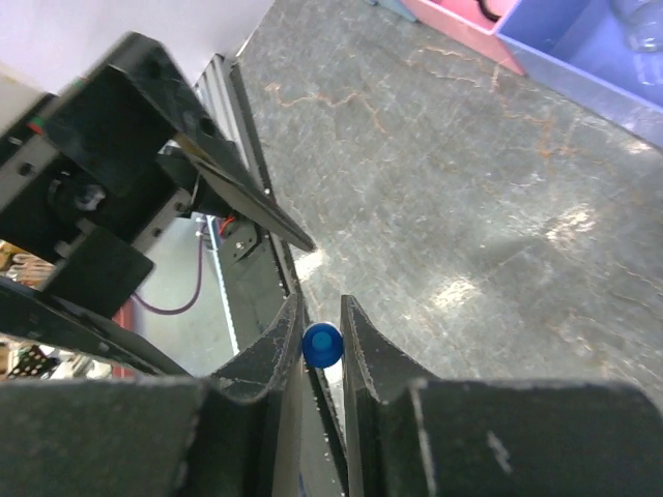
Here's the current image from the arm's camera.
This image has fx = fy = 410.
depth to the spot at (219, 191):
225 millimetres
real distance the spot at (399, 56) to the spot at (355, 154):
114 millimetres
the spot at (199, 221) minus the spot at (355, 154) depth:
226 millimetres
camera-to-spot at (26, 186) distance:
173 millimetres
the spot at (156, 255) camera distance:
802 millimetres
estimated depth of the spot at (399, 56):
437 millimetres
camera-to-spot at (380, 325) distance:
406 millimetres
